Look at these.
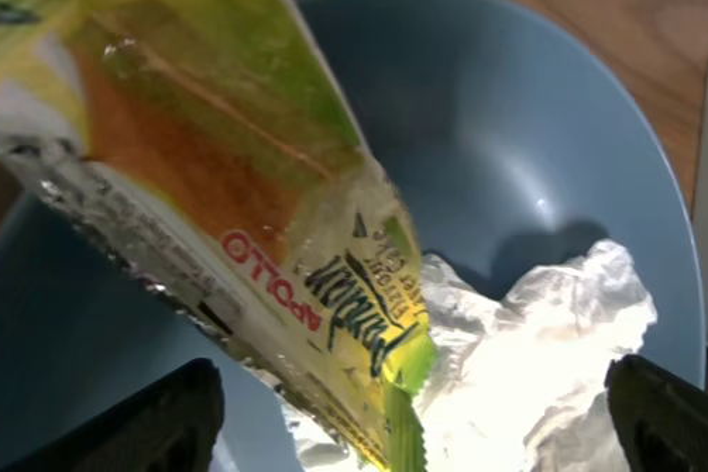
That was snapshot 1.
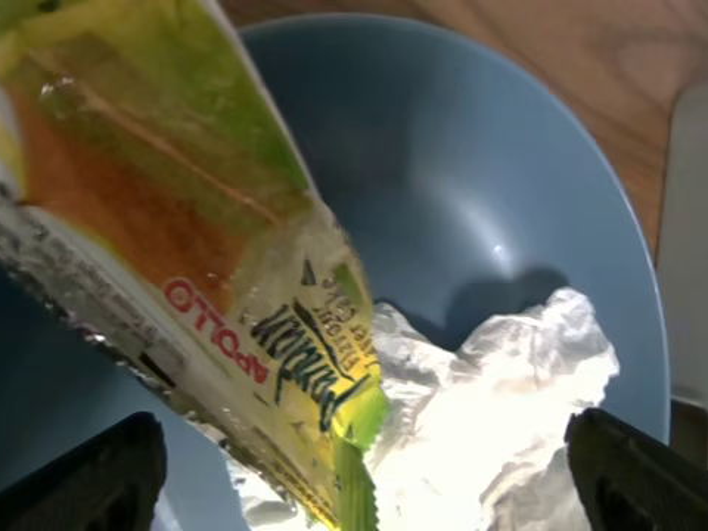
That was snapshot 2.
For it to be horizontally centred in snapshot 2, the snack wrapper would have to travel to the right.
